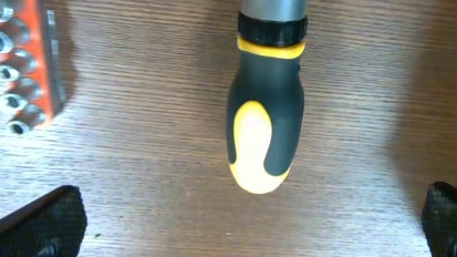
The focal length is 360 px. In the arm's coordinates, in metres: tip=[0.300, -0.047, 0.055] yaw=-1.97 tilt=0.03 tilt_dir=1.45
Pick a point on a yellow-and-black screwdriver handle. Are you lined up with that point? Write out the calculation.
Yellow-and-black screwdriver handle: pixel (267, 93)
Going straight down, the gripper lands at: (257, 126)
Gap right in the image ≈ 0.004 m
Gap up in the image ≈ 0.011 m
Image right, in the arm's axes = (cos(yaw), sin(yaw)) = (cos(-1.97), sin(-1.97)) = (-0.389, -0.921)
Image up, in the arm's axes = (-sin(yaw), cos(yaw)) = (0.921, -0.389)
Move = gap right * image right + gap up * image up = 0.004 * (-0.389, -0.921) + 0.011 * (0.921, -0.389) = (0.009, -0.008) m
New position = tip + move = (0.300, -0.047) + (0.009, -0.008) = (0.309, -0.055) m
Distance to move = sqrt(0.009^2 + (-0.008)^2) = 0.012 m
Lined up (within 0.02 m)? 0.012 < 0.02, so yes
